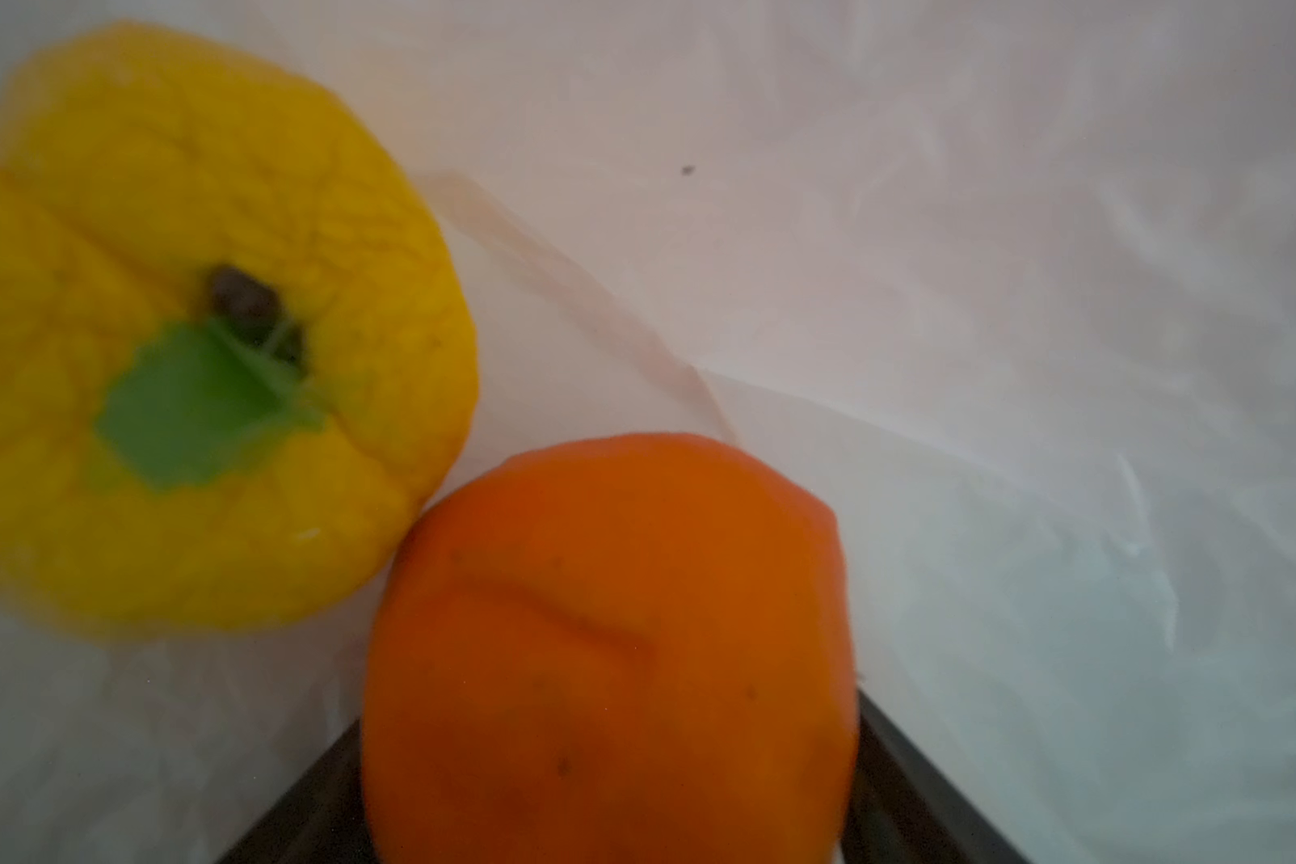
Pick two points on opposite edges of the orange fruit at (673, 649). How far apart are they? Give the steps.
Actual span ≈ 6.7 cm
Edges: (370, 649), (852, 649)
Apparent span = 852 - 370 = 482 px
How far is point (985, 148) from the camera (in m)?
0.186
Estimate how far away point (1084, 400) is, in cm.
18.3
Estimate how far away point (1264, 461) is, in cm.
18.5
